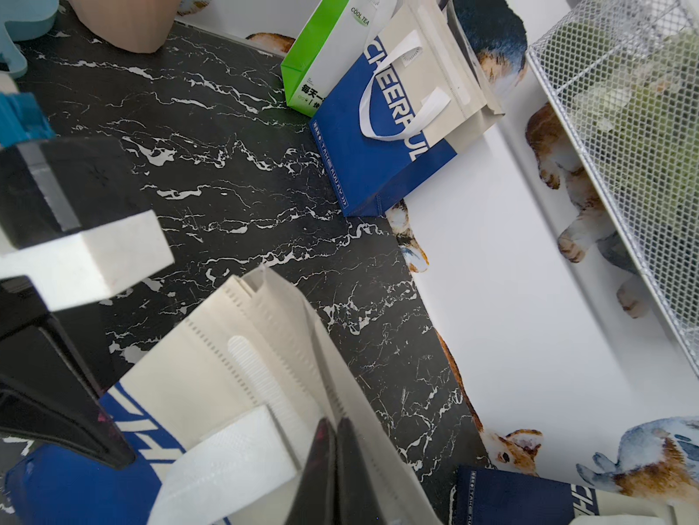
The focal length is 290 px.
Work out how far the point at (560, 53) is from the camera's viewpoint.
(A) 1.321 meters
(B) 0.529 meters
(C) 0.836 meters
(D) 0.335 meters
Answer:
(D)
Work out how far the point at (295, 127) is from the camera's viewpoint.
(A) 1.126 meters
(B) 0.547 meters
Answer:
(B)
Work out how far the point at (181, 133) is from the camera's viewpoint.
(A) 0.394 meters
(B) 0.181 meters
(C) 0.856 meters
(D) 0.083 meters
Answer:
(A)
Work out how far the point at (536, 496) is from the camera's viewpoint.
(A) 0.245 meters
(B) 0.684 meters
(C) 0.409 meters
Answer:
(C)
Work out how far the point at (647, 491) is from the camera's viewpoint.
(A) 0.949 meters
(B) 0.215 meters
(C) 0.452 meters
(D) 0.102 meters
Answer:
(C)
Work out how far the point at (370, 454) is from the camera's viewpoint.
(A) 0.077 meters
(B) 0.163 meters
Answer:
(A)
